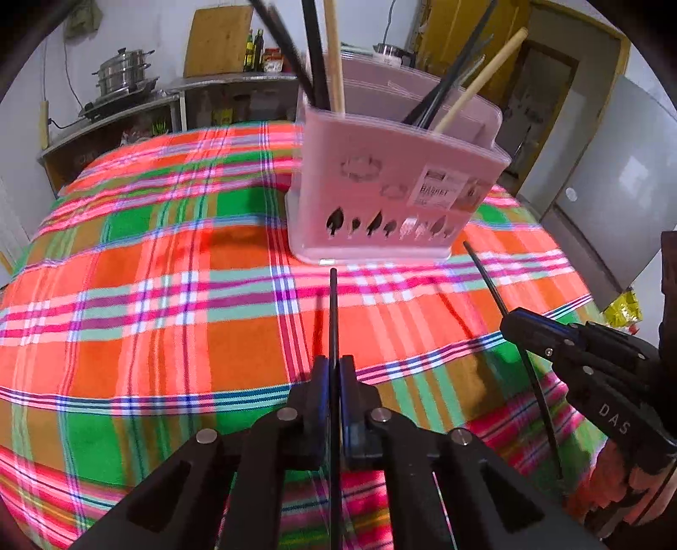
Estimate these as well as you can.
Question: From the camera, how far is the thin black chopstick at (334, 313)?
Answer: approx. 150 millimeters

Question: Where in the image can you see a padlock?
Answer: I don't see a padlock.

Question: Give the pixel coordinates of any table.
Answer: (169, 296)

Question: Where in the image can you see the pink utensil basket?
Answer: (393, 186)

